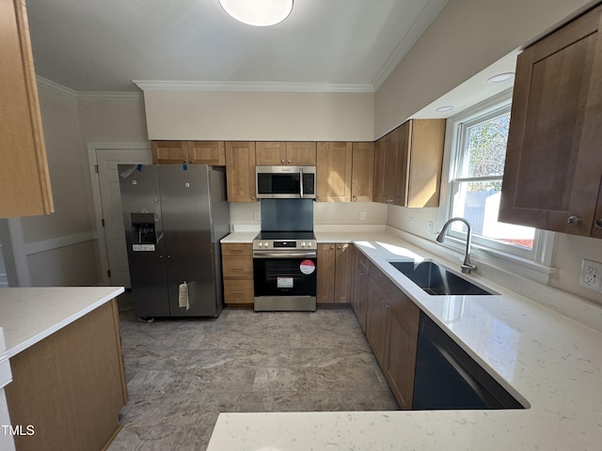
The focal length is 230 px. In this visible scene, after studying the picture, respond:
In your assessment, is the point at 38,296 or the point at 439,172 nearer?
the point at 38,296

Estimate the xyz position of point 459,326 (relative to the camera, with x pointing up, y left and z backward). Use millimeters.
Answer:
(-438, -686, -995)

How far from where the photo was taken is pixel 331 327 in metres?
2.51

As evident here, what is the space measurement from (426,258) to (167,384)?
2319 millimetres

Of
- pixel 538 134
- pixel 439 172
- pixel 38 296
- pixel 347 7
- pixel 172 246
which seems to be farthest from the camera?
pixel 172 246

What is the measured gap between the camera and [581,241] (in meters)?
1.06

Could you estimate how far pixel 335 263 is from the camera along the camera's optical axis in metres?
2.78

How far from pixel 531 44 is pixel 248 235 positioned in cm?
283

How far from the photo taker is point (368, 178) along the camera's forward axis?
117 inches

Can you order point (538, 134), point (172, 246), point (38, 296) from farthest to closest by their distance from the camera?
point (172, 246), point (38, 296), point (538, 134)

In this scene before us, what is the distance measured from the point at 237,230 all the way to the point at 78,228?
6.99ft

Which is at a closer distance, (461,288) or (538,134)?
(538,134)

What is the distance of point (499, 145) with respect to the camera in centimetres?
159

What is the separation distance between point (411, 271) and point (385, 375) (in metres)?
0.84

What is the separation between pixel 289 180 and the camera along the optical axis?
284cm

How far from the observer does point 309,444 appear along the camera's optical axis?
52 cm

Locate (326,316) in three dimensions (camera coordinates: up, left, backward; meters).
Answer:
(-1.08, -0.31, -2.74)

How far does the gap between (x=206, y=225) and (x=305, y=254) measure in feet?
3.78

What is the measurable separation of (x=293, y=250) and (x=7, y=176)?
85.4 inches

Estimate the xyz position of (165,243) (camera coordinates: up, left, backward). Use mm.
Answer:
(-202, 1500, -2535)

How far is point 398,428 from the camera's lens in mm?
563

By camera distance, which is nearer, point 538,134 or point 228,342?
point 538,134

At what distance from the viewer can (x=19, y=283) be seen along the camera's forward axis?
2.50 meters
